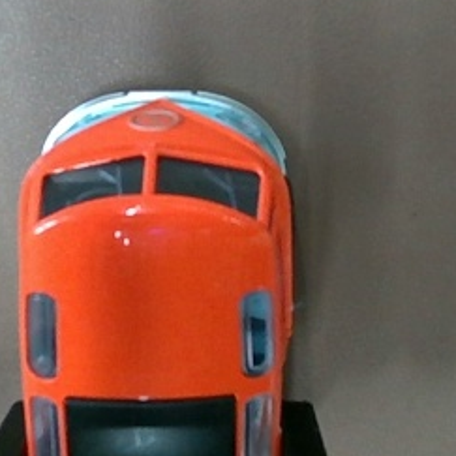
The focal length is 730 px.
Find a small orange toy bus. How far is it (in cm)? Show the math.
Position in the image: (156, 203)
Edge pixels: (23, 348), (286, 348)
Span in pixels = 286 - 23 = 263 px
Physical span ≈ 4.5 cm
Depth = focal length × physical span / span in pixels = 730 × 4.5 / 263 = 12.5 cm
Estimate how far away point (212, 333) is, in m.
0.120
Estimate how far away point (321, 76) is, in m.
0.160
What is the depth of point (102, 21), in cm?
15.8
